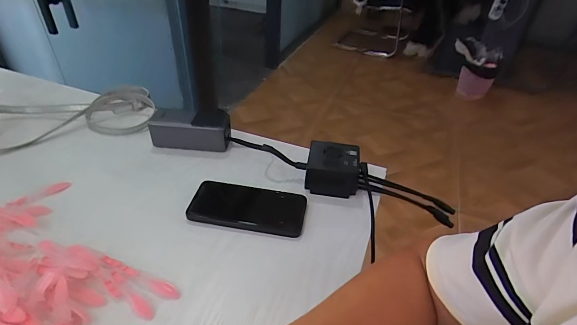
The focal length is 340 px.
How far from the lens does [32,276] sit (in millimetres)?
392

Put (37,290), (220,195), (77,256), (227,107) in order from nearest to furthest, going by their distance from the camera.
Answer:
1. (37,290)
2. (77,256)
3. (220,195)
4. (227,107)

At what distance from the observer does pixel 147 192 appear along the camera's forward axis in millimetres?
512

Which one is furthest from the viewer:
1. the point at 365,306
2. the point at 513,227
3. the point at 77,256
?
the point at 77,256

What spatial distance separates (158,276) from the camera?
40.1 cm

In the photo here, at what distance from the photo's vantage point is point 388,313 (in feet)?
0.999

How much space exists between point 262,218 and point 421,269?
21.5cm

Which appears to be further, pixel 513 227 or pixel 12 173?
pixel 12 173

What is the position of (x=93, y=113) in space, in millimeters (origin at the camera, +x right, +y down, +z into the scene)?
(-368, -93, 652)

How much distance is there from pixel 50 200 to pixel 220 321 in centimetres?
31.3

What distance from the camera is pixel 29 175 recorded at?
0.534 m

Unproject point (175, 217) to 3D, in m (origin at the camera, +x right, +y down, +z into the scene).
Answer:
(-0.160, 0.077, 0.488)

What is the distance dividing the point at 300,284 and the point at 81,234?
29.8 cm

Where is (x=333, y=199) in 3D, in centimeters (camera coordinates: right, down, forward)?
(6.7, 5.6, 51.9)

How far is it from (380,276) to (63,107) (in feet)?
2.120

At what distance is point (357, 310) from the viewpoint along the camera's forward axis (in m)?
0.310

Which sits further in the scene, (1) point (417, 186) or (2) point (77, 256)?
(1) point (417, 186)

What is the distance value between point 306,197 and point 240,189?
0.099 meters

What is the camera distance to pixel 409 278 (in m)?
0.329

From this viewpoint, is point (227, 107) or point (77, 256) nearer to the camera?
point (77, 256)

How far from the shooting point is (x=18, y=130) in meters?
0.664

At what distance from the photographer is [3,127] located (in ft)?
2.215

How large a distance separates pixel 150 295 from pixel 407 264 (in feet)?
0.901
